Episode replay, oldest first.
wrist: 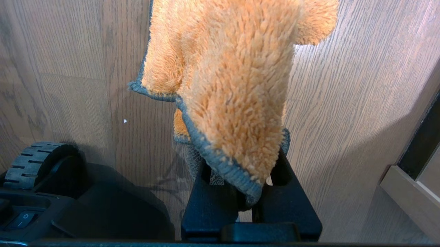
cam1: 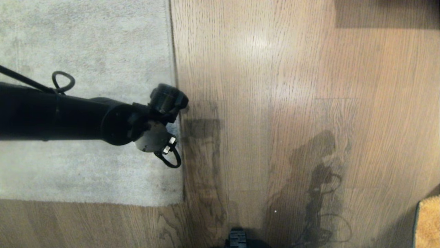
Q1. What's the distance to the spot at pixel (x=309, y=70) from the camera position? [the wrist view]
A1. About 38.3 centimetres from the camera.

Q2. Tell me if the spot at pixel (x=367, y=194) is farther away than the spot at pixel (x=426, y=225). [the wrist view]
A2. Yes.

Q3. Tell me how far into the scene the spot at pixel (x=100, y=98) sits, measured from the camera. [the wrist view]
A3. Depth: 43.2 centimetres.

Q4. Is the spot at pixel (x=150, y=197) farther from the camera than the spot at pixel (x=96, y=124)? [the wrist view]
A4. Yes.

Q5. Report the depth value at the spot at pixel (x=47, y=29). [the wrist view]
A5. 37.9 centimetres, roughly.

